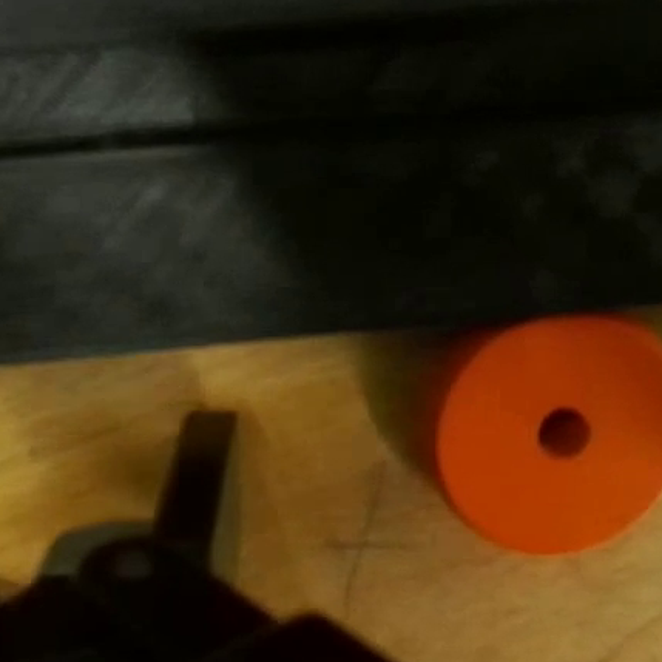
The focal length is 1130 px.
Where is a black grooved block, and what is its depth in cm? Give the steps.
Pixel: (255, 235)
Endpoints: (158, 146), (175, 345)
Apparent size = √((175 - 158)² + (345 - 146)²) = 200 px
Real size ≈ 2.5 cm
Depth = focal length · real size / apparent size = 1130 · 2.5 / 200 = 14.1 cm
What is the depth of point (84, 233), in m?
0.137
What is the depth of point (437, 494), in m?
0.166
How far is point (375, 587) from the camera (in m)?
0.169
